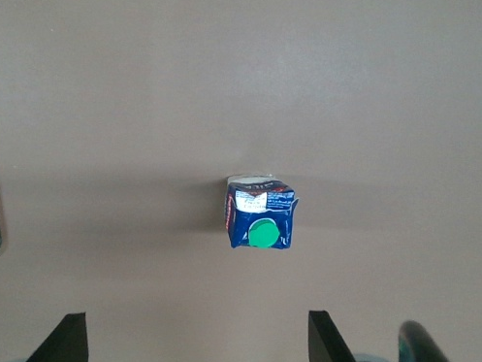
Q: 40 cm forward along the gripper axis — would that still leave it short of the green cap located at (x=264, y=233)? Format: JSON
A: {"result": false}
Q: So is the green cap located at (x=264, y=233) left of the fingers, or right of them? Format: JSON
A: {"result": "right"}
